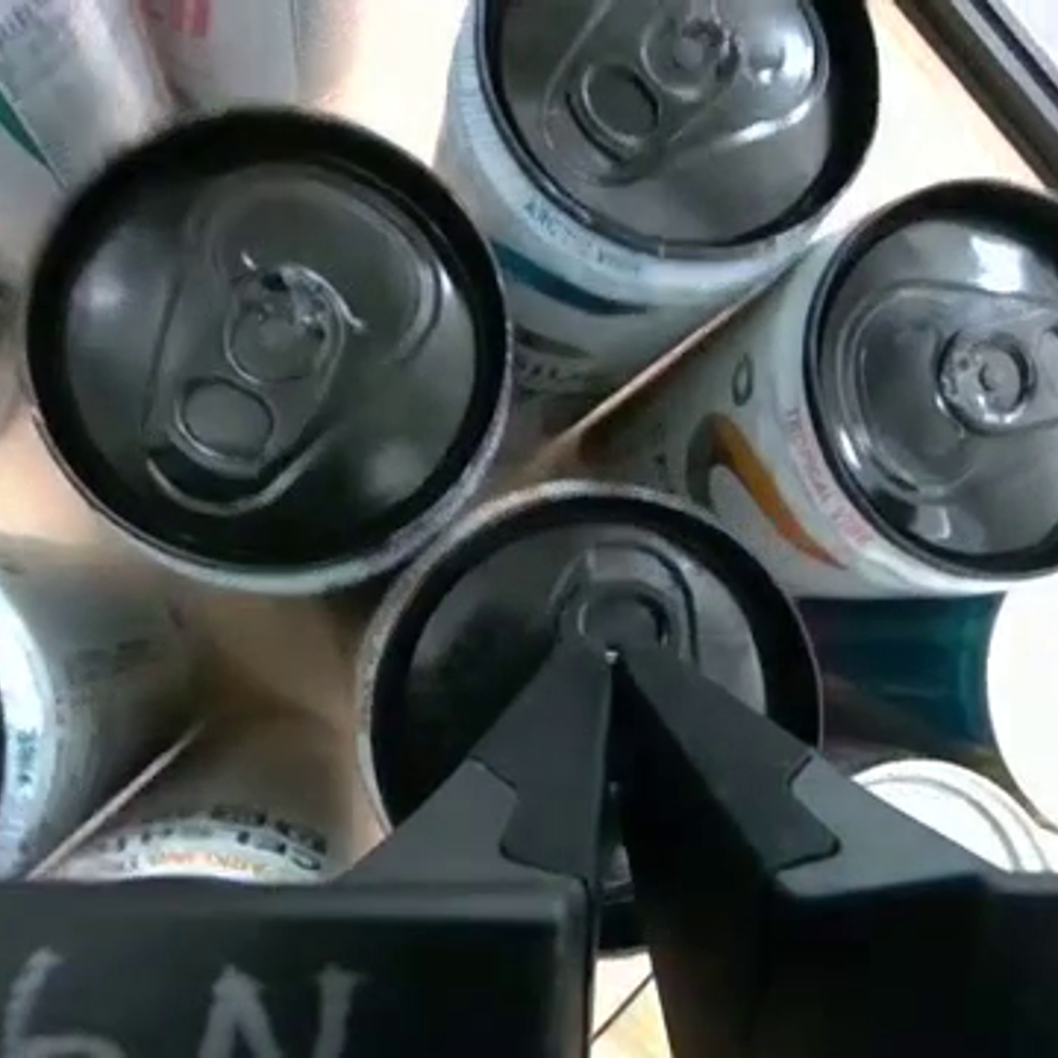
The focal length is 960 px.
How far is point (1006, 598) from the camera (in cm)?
14.7
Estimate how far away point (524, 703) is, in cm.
8.5
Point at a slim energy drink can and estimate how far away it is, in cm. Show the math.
Position in the image: (909, 424)
Opposite edges: (790, 275), (1036, 575)
Size in the image = √((1036 − 790)² + (575 − 275)²) = 388 px
Actual size ≈ 5.1 cm
Depth = focal length × actual size / size in the image = 960 × 5.1 / 388 = 12.6 cm
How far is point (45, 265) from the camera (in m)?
0.104
